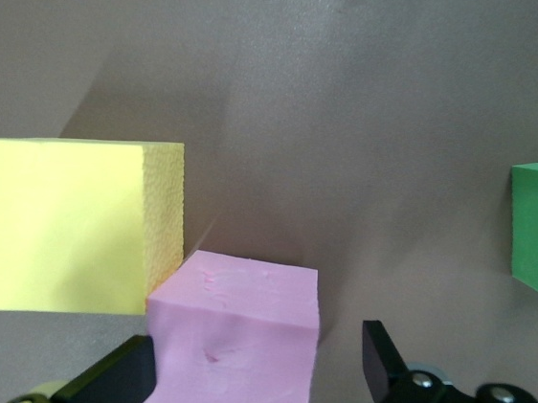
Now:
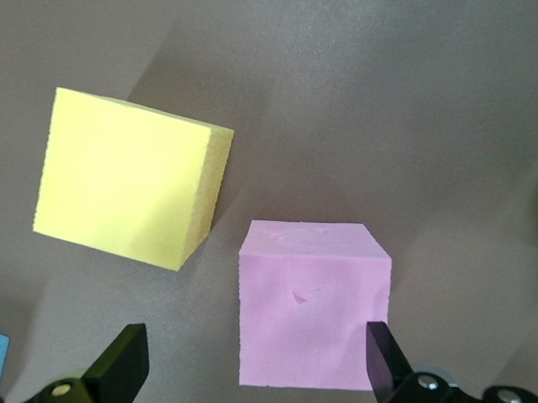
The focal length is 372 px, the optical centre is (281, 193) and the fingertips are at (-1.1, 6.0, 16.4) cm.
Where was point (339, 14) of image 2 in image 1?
[284, 28]
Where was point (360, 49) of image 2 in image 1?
[308, 66]
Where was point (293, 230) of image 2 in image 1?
[233, 269]
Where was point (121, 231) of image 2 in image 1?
[40, 281]
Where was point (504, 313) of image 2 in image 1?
[468, 344]
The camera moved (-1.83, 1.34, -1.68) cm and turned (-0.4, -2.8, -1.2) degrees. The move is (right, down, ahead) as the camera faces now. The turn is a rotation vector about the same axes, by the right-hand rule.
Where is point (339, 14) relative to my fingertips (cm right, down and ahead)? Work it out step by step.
In image 1: (284, 28)
Lens distortion: small
With the camera's turn undone = (284, 28) rotated by (0.4, 2.8, 1.2) degrees = (306, 25)
Parallax in x = 306 - 339 = -33 px
Pixels from centre = 306 - 281 = 25 px
Depth = (focal length * move right - pixels from centre * move ahead) / parallax = (372 * (-1.83) - 25 * (-1.68)) / (-33) = (-680.76 - (-42)) / (-33) = -638.76 / (-33) = 19.4 cm
Right of the camera = (x - centre x) * depth / focal length = (339 - 281) * 19.4 / 372 = 3.0 cm
Down from the camera = (y - centre y) * depth / focal length = (14 - 193) * 19.4 / 372 = -9.3 cm
Offset = (right, down, depth) - fingertips = (3.0, -9.3, 19.4) - (-1.1, 6.0, 16.4) = (4.1, -15.3, 3.0) cm
Is that point where the fingertips would close? no
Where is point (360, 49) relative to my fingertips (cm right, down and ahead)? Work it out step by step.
In image 1: (308, 66)
Lens distortion: small
With the camera's turn undone = (308, 66) rotated by (0.4, 2.8, 1.2) degrees = (329, 63)
Parallax in x = 329 - 360 = -31 px
Pixels from centre = 329 - 281 = 48 px
Depth = (focal length * move right - pixels from centre * move ahead) / parallax = (372 * (-1.83) - 48 * (-1.68)) / (-31) = (-680.76 - (-80.64)) / (-31) = -600.12 / (-31) = 19.4 cm
Right of the camera = (x - centre x) * depth / focal length = (360 - 281) * 19.4 / 372 = 4.1 cm
Down from the camera = (y - centre y) * depth / focal length = (49 - 193) * 19.4 / 372 = -7.5 cm
Offset = (right, down, depth) - fingertips = (4.1, -7.5, 19.4) - (-1.1, 6.0, 16.4) = (5.2, -13.5, 3.0) cm
Is that point where the fingertips would close? no
